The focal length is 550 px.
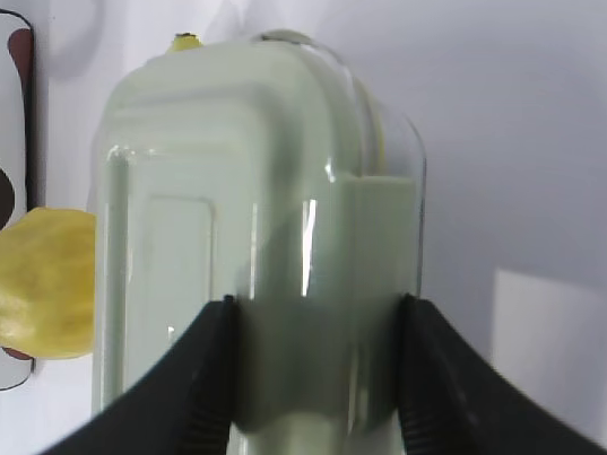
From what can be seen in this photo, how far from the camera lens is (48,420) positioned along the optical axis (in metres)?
0.361

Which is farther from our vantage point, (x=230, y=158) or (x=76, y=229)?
(x=76, y=229)

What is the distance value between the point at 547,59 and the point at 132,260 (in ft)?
0.390

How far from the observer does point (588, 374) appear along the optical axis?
13.1 cm

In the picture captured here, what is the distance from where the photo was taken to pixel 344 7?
0.179m

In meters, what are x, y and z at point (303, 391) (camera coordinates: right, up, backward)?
(0.000, -0.031, -0.107)

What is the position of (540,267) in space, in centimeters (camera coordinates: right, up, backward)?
(5.9, -1.0, -13.7)

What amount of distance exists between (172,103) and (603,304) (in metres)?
0.112

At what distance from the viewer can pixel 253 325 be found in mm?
112

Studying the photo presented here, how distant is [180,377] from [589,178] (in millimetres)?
102

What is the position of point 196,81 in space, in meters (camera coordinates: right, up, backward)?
(-0.025, 0.034, -0.130)

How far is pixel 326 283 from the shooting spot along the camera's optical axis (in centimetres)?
10.4

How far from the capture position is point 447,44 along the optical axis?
6.04 inches

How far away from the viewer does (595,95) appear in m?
0.127

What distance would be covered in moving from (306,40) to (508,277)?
102 millimetres

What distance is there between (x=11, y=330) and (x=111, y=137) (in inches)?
4.89

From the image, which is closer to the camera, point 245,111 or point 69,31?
point 245,111

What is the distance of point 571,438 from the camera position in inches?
2.73

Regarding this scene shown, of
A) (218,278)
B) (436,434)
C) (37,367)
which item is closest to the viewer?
(436,434)

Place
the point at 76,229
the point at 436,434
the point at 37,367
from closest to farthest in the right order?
1. the point at 436,434
2. the point at 76,229
3. the point at 37,367

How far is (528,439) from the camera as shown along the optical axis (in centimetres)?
6.9

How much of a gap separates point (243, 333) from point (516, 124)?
0.283ft
